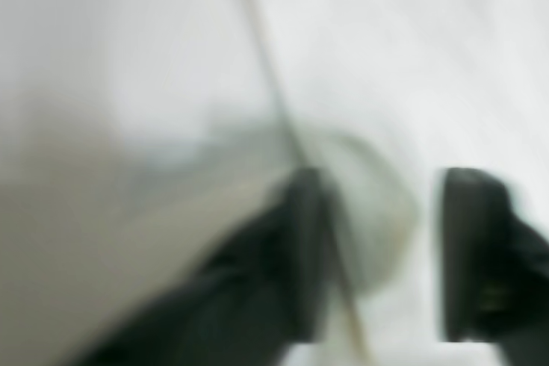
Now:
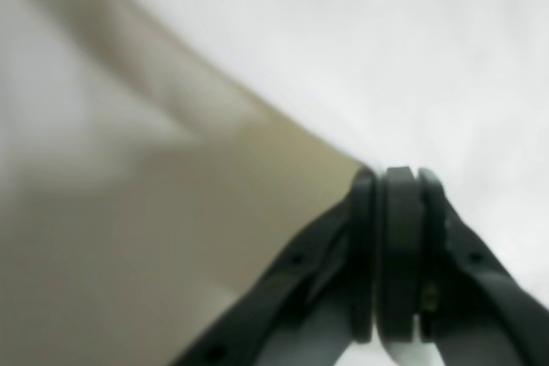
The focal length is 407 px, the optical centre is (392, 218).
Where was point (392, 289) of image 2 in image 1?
moved
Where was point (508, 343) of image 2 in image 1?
on the gripper
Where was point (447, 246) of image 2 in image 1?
on the gripper
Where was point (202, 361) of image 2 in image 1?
on the gripper
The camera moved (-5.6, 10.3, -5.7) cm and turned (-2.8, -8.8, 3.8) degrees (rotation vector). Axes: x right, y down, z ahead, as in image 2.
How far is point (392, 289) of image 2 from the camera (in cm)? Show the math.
Match in image 1: it moved, so can't triangulate
Estimated depth: about 9.4 cm
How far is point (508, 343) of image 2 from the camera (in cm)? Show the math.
Match in image 1: it moves with the camera, so can't triangulate
Estimated depth: about 6.7 cm
